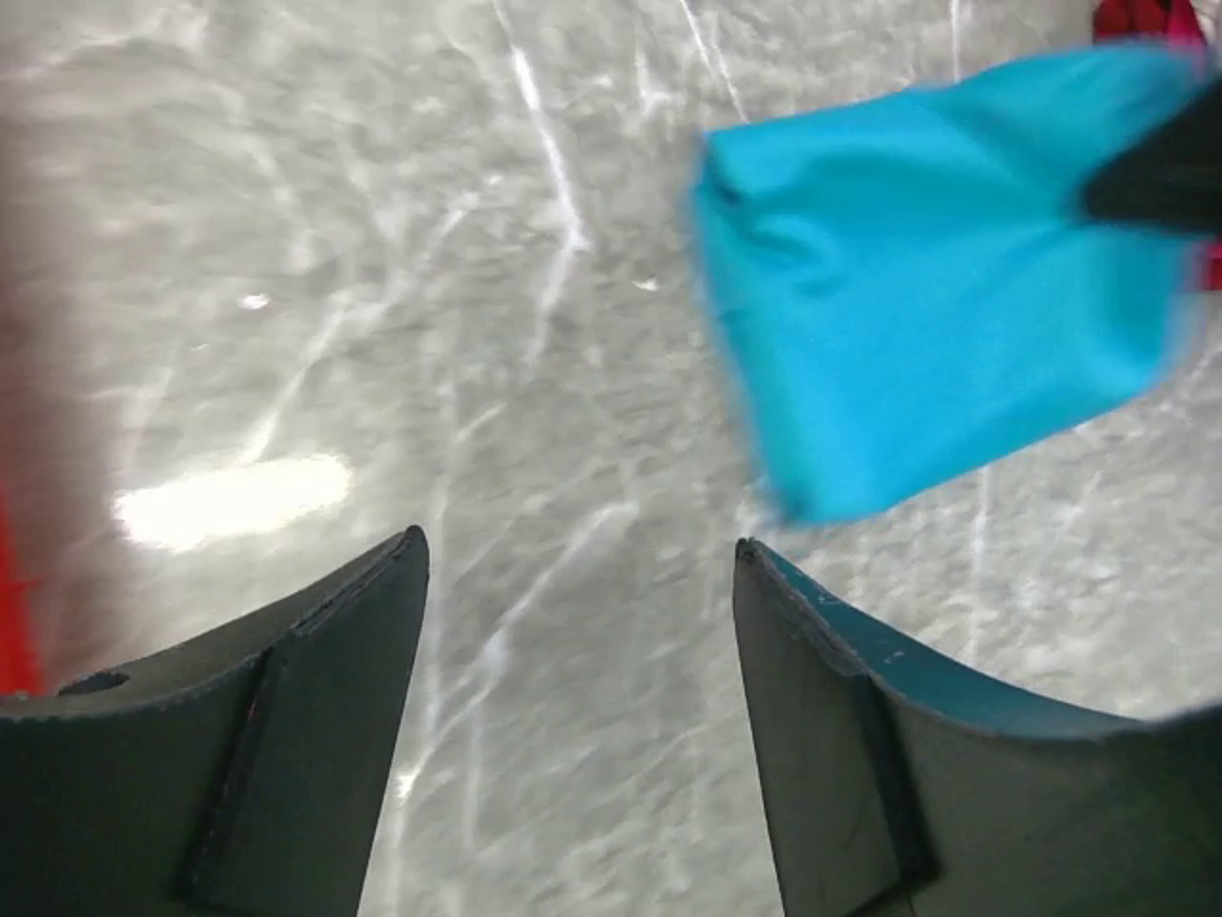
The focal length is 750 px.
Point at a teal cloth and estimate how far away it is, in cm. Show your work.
Location: (923, 306)
Edge pixels: (931, 89), (1015, 450)
Size in the image = sqrt((1015 - 931)^2 + (450 - 89)^2) = 371 px
True size ≈ 18.1 cm
Distance = focal length * true size / size in the image = 750 * 18.1 / 371 = 36.6 cm
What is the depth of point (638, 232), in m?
0.366
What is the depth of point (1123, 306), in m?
0.351
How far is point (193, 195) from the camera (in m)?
0.308
